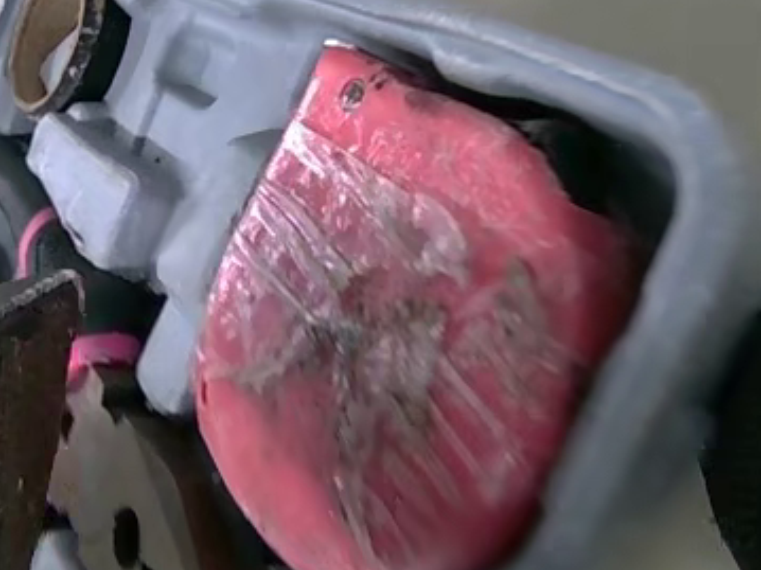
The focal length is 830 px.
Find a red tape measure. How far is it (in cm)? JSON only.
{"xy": [391, 246], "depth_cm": 9.2}
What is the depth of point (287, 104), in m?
0.129
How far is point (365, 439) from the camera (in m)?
0.091
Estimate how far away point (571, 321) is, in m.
0.077
